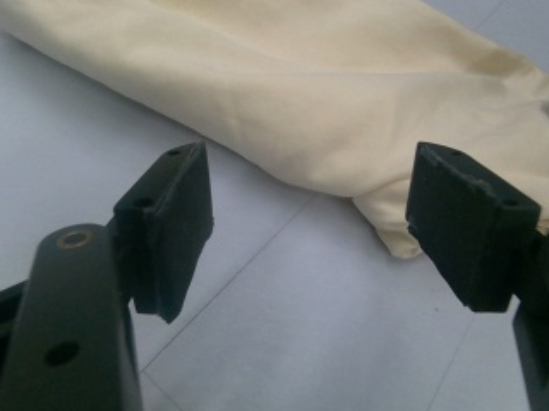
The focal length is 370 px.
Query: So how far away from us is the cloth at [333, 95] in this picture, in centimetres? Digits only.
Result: 16.8
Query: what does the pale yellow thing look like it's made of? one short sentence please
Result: it looks like it's made of a soft, thin fabric.
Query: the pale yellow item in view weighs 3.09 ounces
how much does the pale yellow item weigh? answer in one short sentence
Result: it weighs 3.09 ounces.
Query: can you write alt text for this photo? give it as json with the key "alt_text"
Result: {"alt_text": "two black gripper fingers above a pale yellow cloth lying on a light grey surface with thin seam lines"}
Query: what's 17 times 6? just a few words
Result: it's 102
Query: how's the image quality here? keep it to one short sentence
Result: it's a bit soft and grainy, with fairly dim, even light.
